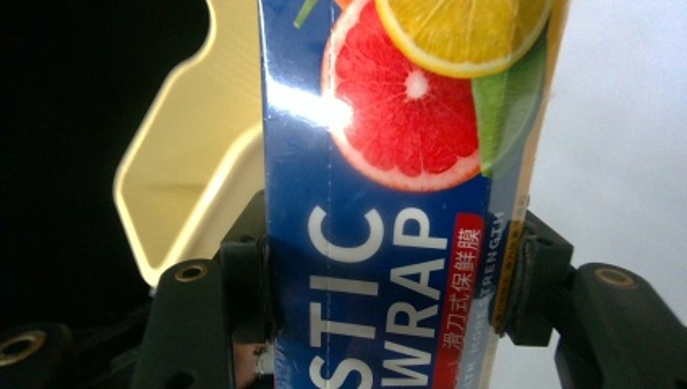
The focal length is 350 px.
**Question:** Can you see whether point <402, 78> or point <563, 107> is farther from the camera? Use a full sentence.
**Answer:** Between point <402, 78> and point <563, 107>, the greater distance from the camera belongs to point <563, 107>.

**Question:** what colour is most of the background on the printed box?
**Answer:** it's mostly dark blue.

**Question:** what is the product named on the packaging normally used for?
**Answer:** it's normally used for covering food to keep it fresh.

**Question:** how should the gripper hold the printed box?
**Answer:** firmly, but without crushing it

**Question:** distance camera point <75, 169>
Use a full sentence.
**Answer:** The estimated depth of point <75, 169> from the camera is 28.4 in.

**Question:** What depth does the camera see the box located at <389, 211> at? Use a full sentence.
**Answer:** From the lens, the box located at <389, 211> is about 2.5 in away.

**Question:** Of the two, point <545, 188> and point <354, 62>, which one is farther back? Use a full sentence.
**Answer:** Of point <545, 188> and point <354, 62>, the more remote from the camera is point <545, 188>.

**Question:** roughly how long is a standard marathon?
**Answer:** about 42 kilometres

